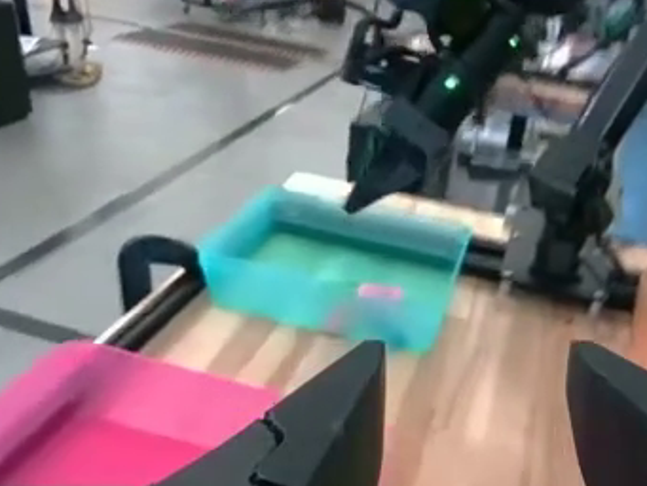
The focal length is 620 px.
Prompt: What distance is pixel (42,56) from the camera at in metres? A rough figure will do. Answer in a sentence.
Response: Pixel (42,56) sits about 4.1 metres away.

Prompt: Quick one: depth of pixel (300,101) in metres? A rough figure will do. Tell me briefly.
Response: Depth: 4.2 metres.

Prompt: How much distance lies between pixel (300,101) and pixel (321,143), point to point in metres? A rough figure will do. Tell me briefly.
Response: About 0.8 metres apart.

Prompt: Pixel (224,101) and pixel (52,16): which is further from the camera? Tell me briefly.
Response: Pixel (52,16), by depth.

Prompt: how far between pixel (224,101) and pixel (52,16)
Use metres. A rough figure will do. Tell me briefly.
Response: 1.6 metres or so.

Prompt: From where the camera sits, does pixel (260,433) lie nearer than pixel (332,35)?
Response: yes

Prompt: What's the distance from my viewpoint to pixel (321,143) in metres? A rough figure will do. Tell me briefly.
Response: 3.5 metres or so.

